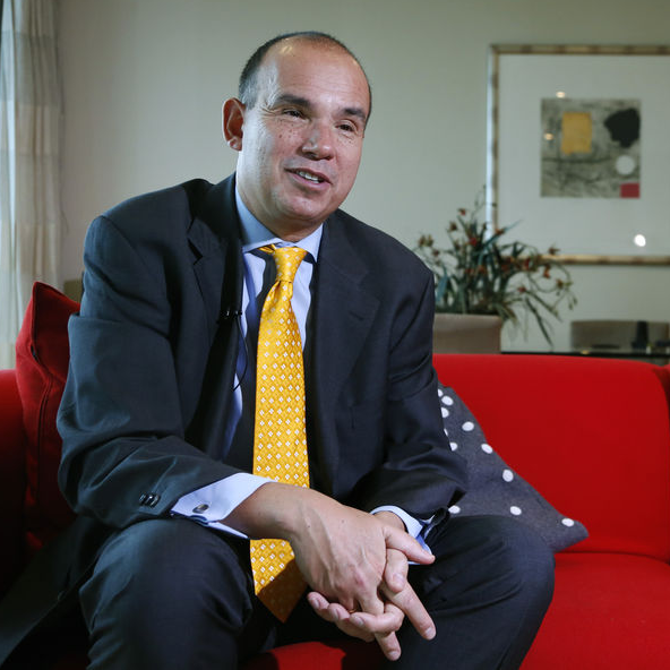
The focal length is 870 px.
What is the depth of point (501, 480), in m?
1.62
